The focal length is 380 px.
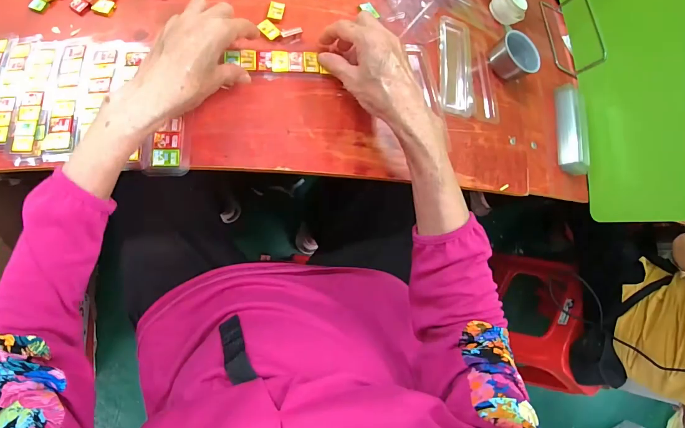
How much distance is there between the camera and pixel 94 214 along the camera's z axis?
0.785 ft

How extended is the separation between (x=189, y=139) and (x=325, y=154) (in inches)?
5.42

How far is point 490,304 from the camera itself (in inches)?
14.49

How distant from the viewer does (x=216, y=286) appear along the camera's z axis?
0.430m

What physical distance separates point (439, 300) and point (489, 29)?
0.389 meters

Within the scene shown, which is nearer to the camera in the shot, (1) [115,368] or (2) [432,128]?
(2) [432,128]

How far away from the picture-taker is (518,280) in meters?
1.182

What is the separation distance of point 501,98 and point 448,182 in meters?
0.217

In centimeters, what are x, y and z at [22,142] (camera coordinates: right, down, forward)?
(-31.7, -8.3, 28.3)

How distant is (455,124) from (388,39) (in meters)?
0.161

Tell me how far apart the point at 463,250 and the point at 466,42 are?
0.286 meters

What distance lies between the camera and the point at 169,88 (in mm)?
254

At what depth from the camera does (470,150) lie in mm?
455

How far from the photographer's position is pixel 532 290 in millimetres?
1159

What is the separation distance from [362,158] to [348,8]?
0.661 ft

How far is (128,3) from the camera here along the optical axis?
0.344 m

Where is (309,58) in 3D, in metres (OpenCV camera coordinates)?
(-0.032, -0.169, 0.392)

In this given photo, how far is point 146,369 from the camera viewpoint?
16.17 inches

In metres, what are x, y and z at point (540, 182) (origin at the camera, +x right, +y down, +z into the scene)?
(0.282, -0.050, 0.492)
